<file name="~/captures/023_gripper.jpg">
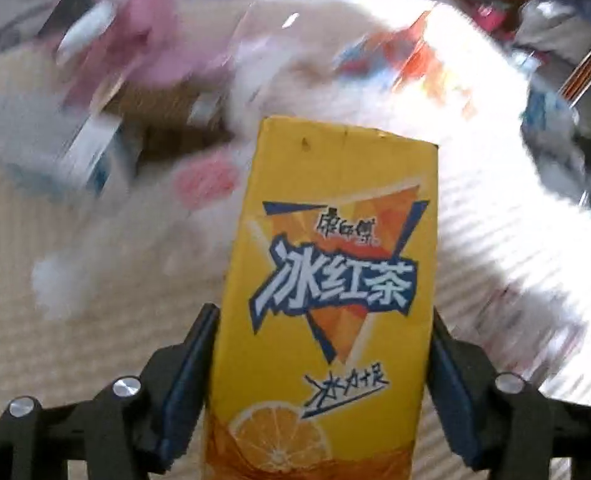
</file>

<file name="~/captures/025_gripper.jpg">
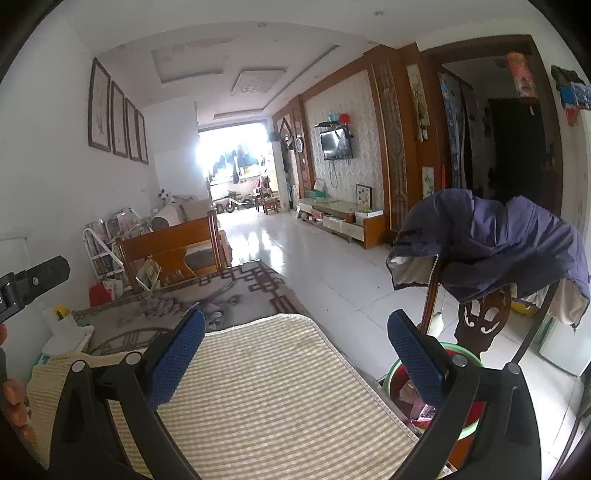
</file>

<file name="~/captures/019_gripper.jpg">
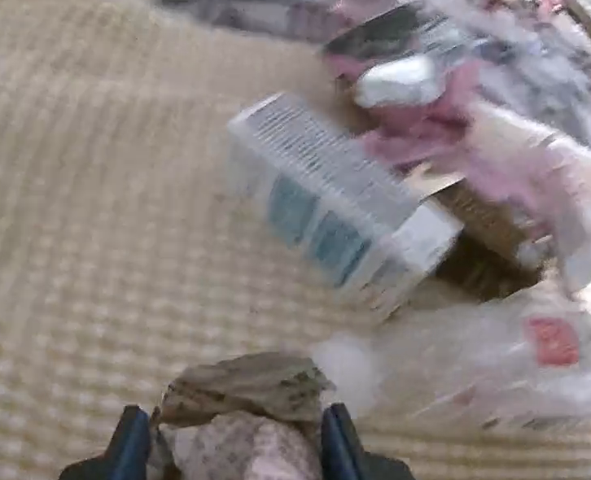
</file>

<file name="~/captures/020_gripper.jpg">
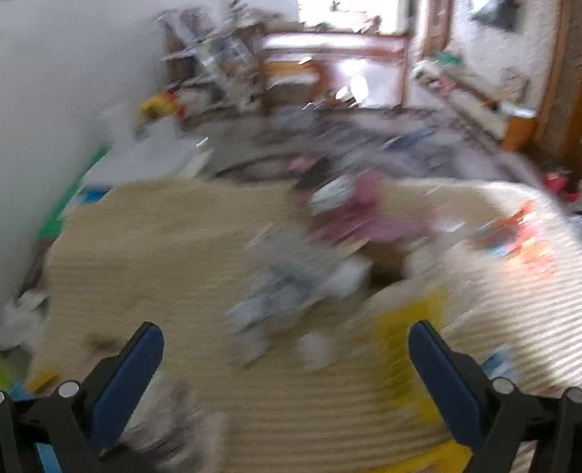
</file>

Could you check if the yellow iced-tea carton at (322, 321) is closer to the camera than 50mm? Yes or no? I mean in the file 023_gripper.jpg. no
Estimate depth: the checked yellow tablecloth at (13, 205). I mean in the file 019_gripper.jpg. 215mm
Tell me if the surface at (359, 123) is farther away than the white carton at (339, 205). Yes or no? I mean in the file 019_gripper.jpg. yes
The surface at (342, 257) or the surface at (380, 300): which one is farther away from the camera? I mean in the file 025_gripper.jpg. the surface at (342, 257)
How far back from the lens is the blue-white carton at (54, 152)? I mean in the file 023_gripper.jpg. 172mm
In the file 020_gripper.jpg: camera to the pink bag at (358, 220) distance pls 343mm
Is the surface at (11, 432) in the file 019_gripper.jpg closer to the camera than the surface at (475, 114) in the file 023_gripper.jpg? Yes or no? yes
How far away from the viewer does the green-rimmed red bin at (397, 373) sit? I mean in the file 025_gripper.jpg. 388mm
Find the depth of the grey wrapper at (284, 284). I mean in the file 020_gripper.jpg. 256mm
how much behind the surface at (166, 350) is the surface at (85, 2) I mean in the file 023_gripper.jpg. 118mm
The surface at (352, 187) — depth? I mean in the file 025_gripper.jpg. 3148mm
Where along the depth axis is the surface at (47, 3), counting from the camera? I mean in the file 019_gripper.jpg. 287mm
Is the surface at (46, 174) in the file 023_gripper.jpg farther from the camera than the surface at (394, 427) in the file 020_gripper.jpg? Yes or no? no
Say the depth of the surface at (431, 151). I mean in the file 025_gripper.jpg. 1766mm
